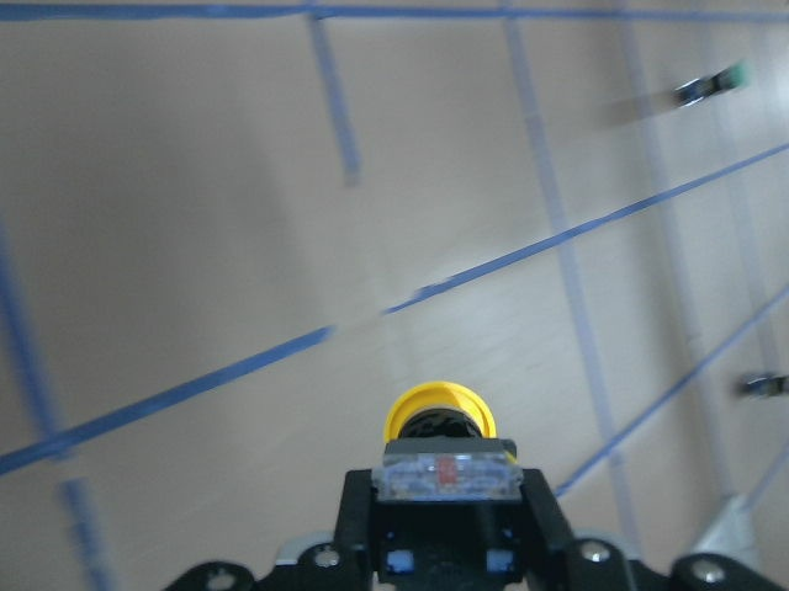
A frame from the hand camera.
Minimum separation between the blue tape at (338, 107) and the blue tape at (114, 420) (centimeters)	12 centimetres
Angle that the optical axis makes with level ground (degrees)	52 deg
